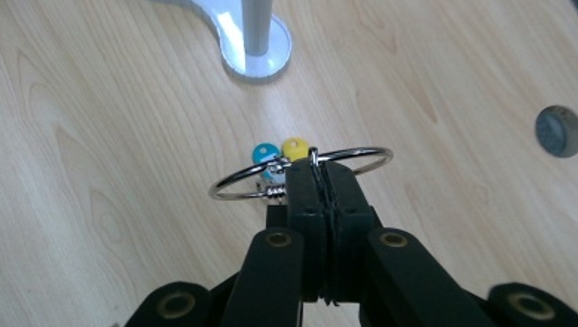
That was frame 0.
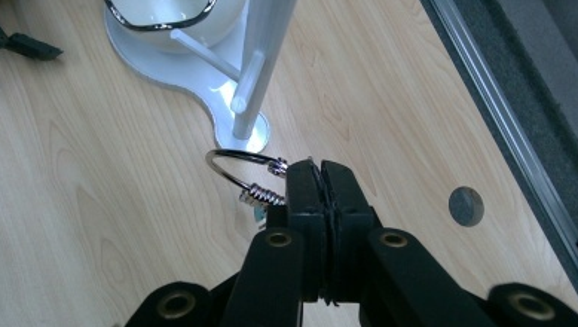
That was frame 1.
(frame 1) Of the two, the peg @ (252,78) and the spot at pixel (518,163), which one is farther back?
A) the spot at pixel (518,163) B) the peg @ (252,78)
A) the spot at pixel (518,163)
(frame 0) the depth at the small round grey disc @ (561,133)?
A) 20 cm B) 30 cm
B) 30 cm
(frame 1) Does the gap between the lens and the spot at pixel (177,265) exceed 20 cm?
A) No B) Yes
B) Yes
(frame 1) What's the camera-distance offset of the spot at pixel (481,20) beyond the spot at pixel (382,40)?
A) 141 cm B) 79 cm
B) 79 cm
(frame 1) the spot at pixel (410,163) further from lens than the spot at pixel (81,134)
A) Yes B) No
A) Yes
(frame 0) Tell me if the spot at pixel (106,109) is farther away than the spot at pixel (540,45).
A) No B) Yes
A) No
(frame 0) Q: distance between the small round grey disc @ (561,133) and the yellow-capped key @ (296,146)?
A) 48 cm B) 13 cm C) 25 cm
C) 25 cm
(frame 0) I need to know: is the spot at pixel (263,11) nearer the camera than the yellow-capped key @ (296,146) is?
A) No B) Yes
B) Yes
